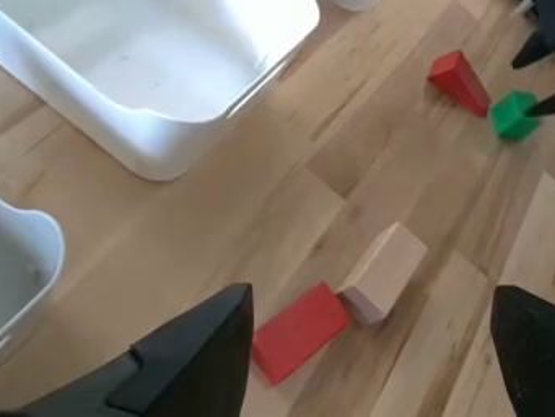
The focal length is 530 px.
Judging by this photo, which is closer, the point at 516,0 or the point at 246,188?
the point at 246,188

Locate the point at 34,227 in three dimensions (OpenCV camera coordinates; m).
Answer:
(-0.101, 0.008, 0.234)

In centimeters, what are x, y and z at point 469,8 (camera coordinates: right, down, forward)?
(19.9, -20.7, 53.1)

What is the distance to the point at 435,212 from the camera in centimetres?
40.0

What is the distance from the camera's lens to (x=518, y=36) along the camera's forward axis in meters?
0.542

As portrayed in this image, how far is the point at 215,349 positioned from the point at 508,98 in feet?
1.497

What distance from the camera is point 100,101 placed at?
0.938 ft

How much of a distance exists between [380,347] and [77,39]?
0.277 meters

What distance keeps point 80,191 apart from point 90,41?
106mm

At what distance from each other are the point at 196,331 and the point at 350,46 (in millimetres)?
400

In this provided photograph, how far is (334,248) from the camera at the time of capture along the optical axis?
0.356 meters

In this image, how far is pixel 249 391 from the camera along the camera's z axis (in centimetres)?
29.8

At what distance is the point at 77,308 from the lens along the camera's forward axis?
0.947 feet

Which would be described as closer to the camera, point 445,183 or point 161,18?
point 161,18

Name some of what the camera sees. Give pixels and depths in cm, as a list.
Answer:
- red block (298,329): 30.8 cm
- wood block (380,272): 32.4 cm

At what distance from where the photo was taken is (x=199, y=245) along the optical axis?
12.81 inches

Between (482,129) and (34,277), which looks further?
(482,129)

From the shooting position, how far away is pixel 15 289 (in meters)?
0.280
